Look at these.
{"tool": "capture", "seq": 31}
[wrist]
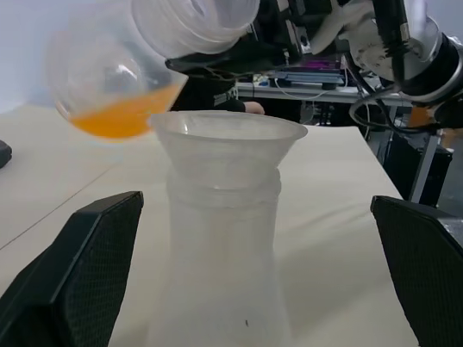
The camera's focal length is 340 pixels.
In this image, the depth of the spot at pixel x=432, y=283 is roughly 7.0 cm.
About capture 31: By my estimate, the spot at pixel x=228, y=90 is 30.4 cm from the camera.
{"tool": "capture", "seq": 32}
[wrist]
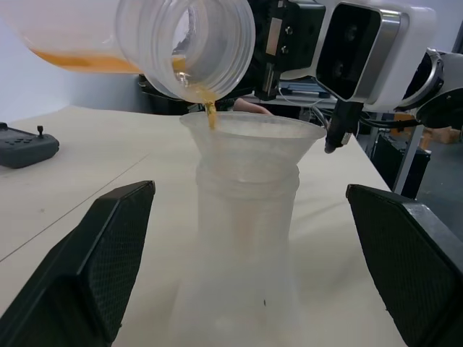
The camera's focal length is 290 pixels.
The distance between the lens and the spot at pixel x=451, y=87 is 26.0 cm.
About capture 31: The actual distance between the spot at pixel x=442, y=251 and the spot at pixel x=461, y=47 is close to 32.6 cm.
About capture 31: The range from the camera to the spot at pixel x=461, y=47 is 31.0 cm.
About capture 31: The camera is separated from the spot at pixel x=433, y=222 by 7.1 cm.
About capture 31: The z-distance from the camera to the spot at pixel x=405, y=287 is 8.2 cm.
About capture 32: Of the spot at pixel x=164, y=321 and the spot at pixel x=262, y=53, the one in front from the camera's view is the spot at pixel x=262, y=53.
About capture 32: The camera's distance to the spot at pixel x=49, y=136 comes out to 48.2 cm.
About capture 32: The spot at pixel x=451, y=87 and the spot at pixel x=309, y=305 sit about 24.2 cm from each other.
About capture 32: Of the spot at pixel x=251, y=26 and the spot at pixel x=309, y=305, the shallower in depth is the spot at pixel x=251, y=26.
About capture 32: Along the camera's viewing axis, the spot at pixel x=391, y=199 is 7.6 cm out.
